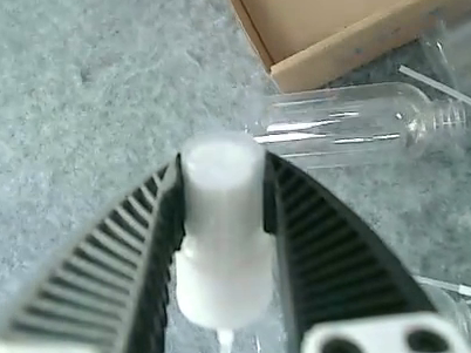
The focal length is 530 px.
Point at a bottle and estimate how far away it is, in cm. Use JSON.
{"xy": [356, 124], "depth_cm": 29.9}
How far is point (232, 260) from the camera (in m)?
0.135
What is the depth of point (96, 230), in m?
0.104
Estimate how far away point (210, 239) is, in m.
0.131
